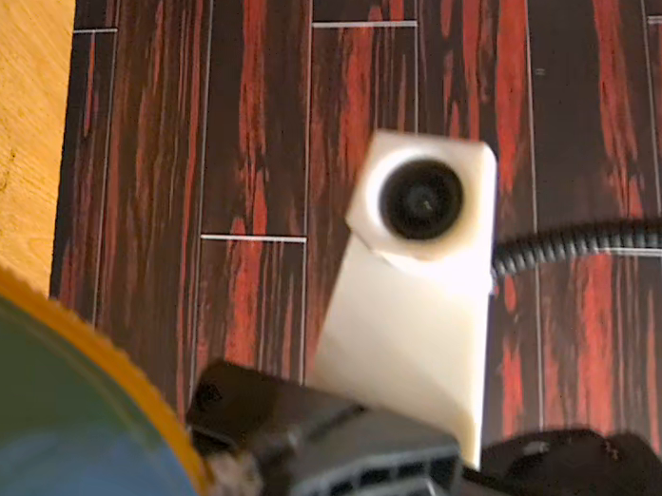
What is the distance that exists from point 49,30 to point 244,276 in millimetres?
306

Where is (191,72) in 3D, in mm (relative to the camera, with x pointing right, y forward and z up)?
(-158, 704, 185)

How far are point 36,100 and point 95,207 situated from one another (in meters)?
0.15

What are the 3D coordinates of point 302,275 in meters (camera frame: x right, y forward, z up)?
(-0.034, 0.680, -0.026)

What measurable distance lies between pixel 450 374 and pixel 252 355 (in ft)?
1.62

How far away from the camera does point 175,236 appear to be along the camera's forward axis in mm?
674

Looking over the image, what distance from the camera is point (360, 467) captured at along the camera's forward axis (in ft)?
0.40

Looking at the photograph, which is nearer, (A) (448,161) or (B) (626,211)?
(A) (448,161)

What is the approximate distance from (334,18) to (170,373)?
405 millimetres

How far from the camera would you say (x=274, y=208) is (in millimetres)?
688

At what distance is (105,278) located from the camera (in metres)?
0.66

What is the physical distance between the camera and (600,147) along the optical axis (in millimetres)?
726

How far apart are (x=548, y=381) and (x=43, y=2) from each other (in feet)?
1.93

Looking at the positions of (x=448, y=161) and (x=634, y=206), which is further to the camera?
(x=634, y=206)

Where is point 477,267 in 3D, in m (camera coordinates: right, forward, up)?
(0.036, 0.183, -0.005)

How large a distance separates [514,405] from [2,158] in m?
0.52

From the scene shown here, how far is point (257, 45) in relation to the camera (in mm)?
715

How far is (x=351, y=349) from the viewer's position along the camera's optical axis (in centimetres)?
19.3

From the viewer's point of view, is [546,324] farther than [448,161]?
Yes

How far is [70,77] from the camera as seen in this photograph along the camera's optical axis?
0.69 m

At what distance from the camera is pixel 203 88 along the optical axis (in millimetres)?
702
